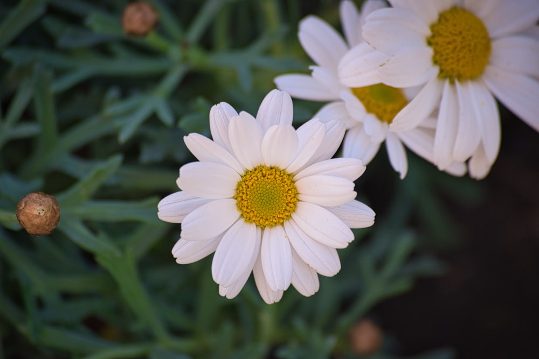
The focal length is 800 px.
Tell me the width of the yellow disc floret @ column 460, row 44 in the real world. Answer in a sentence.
A grasp on the yellow disc floret @ column 460, row 44 requires a jaw opening of about 1.2 cm.
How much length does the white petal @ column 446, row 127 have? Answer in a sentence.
From one end to the other, the white petal @ column 446, row 127 is roughly 1.8 cm.
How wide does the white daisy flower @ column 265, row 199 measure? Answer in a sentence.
The estimated width of the white daisy flower @ column 265, row 199 is 3.8 cm.
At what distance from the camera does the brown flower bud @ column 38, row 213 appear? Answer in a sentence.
From where the picture was taken, the brown flower bud @ column 38, row 213 is about 14.7 cm away.
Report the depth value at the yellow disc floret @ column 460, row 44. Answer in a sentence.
From where the picture was taken, the yellow disc floret @ column 460, row 44 is about 16.2 cm away.
